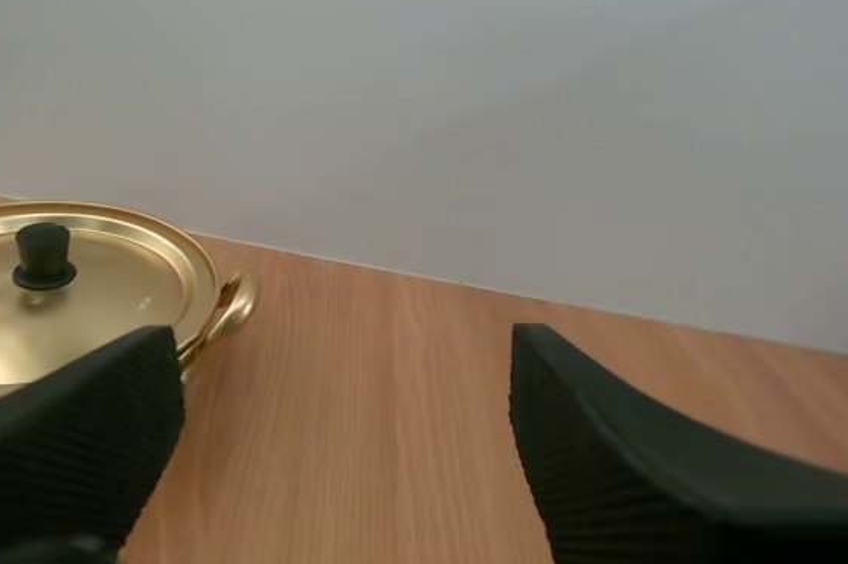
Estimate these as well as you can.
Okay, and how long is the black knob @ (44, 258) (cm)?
3.0 cm

